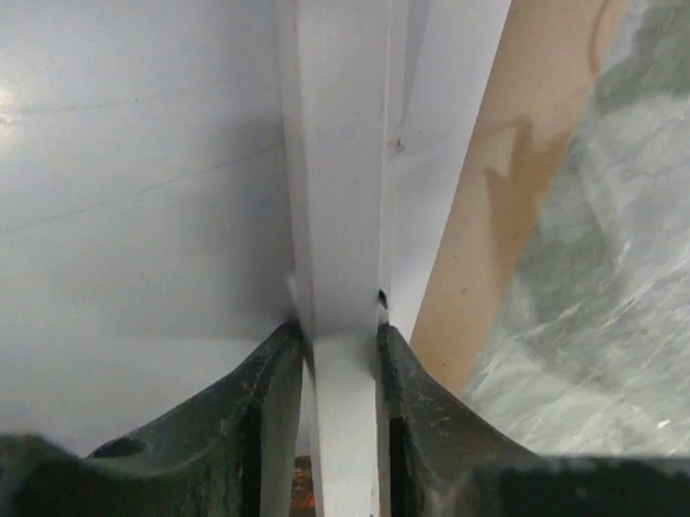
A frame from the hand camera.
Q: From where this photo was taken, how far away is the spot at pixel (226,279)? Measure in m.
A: 0.134 metres
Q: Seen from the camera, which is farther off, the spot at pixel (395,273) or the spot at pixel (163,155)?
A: the spot at pixel (395,273)
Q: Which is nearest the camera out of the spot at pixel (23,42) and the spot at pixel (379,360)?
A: the spot at pixel (23,42)
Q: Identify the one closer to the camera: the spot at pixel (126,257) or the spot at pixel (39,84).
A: the spot at pixel (39,84)
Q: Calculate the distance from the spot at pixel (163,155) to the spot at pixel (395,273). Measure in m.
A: 0.063 metres
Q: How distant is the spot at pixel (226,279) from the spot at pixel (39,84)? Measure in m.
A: 0.054 metres
